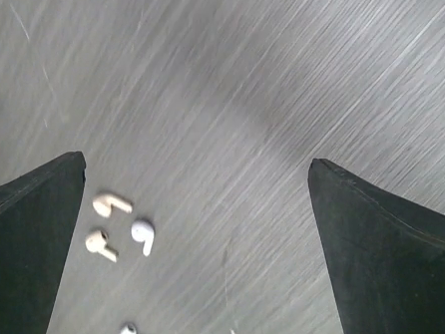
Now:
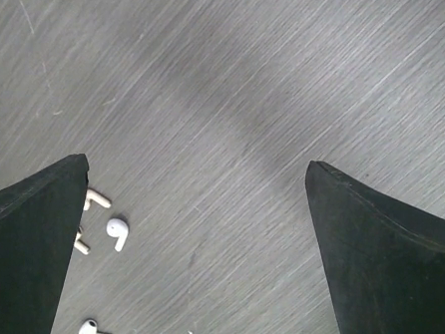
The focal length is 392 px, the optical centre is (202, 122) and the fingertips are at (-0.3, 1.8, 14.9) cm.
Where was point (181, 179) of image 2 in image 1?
[202, 174]
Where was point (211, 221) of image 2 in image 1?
[239, 216]
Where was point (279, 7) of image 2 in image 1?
out of view
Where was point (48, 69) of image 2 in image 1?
[49, 73]
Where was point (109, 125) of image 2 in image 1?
[119, 124]
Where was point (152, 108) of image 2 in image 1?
[161, 101]
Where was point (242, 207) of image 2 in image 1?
[271, 198]
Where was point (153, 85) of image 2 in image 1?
[159, 76]
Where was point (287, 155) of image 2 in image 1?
[315, 135]
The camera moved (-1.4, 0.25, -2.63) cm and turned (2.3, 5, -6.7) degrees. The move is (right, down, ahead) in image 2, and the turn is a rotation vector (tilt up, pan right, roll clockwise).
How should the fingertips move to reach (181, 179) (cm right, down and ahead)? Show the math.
Match in image 1: (202, 174)
Lens distortion: small
Without the rotation = (202, 174) rotated by (-2.3, -5, 6.7) degrees = (161, 188)
Parallax in x = 161 - 181 = -20 px
Pixels from centre = 161 - 202 = -41 px
Depth = (focal length · move right - pixels from centre · move ahead) / parallax = (392 · (-1.4) - (-41) · (-2.63)) / (-20) = (-548.8 - 107.83) / (-20) = -656.63 / (-20) = 32.8 cm
Right of the camera = (x - centre x) · depth / focal length = (181 - 202) · 32.8 / 392 = -1.8 cm
Down from the camera = (y - centre y) · depth / focal length = (179 - 122) · 32.8 / 392 = 4.8 cm
Offset = (right, down, depth) - fingertips = (-1.8, 4.8, 32.8) - (-0.3, 1.8, 14.9) = (-1.5, 3.0, 17.9) cm
Is that point where the fingertips would close? no
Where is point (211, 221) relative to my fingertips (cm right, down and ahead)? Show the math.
Match in image 1: (239, 216)
Lens distortion: small
Without the rotation = (239, 216) rotated by (-2.3, -5, 6.7) degrees = (193, 234)
Parallax in x = 193 - 211 = -18 px
Pixels from centre = 193 - 202 = -9 px
Depth = (focal length · move right - pixels from centre · move ahead) / parallax = (392 · (-1.4) - (-9) · (-2.63)) / (-18) = (-548.8 - 23.67) / (-18) = -572.47 / (-18) = 31.8 cm
Right of the camera = (x - centre x) · depth / focal length = (211 - 202) · 31.8 / 392 = 0.7 cm
Down from the camera = (y - centre y) · depth / focal length = (221 - 122) · 31.8 / 392 = 8.0 cm
Offset = (right, down, depth) - fingertips = (0.7, 8.0, 31.8) - (-0.3, 1.8, 14.9) = (1.0, 6.2, 16.9) cm
Is that point where the fingertips would close? no
